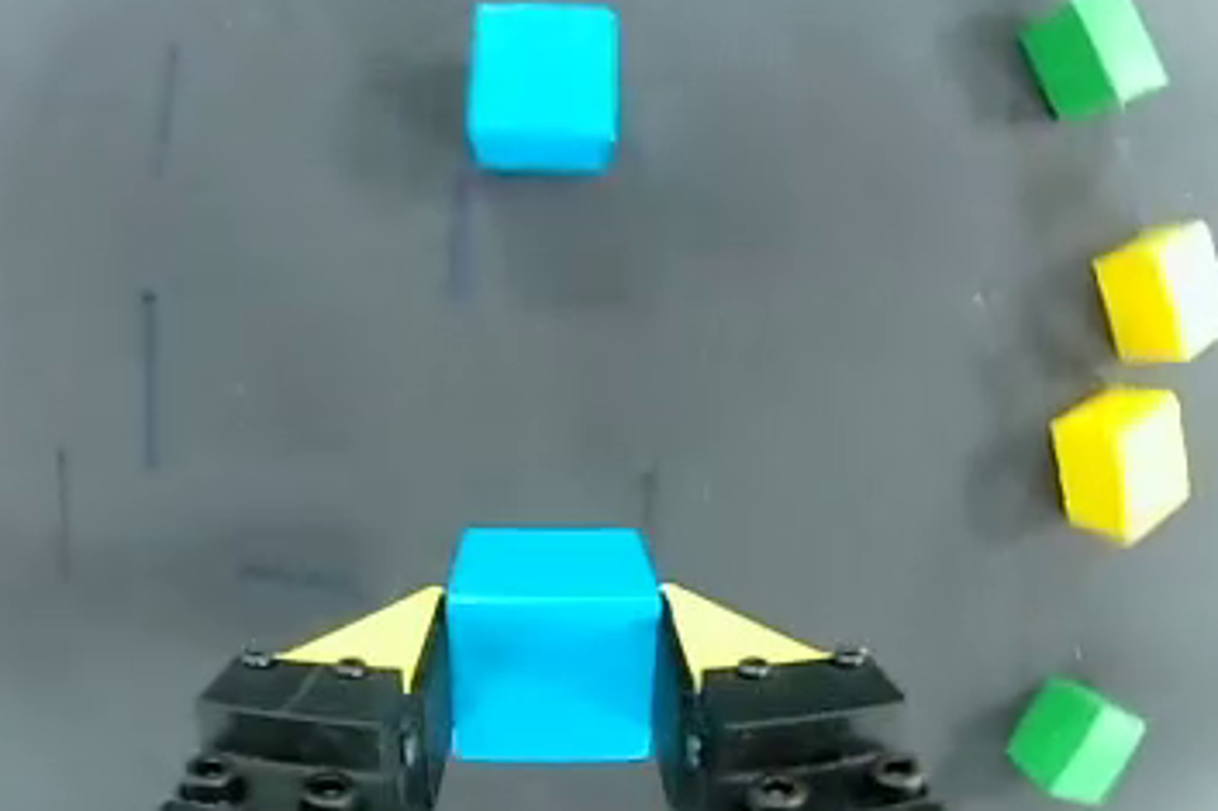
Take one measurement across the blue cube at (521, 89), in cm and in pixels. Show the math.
True span ≈ 3.0 cm
Edge pixels: (470, 89), (615, 89)
Apparent span = 615 − 470 = 145 px
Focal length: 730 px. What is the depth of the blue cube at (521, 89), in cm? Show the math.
Distance from the camera = focal length × true span / apparent span = 730 × 3.0 / 145 = 15.1 cm
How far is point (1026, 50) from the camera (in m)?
0.176
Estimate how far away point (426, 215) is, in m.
0.175
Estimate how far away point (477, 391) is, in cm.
17.3
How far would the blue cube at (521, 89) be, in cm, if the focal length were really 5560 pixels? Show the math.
Distance from the camera = focal length × true span / apparent span = 5560 × 3.0 / 145 = 115.0 cm
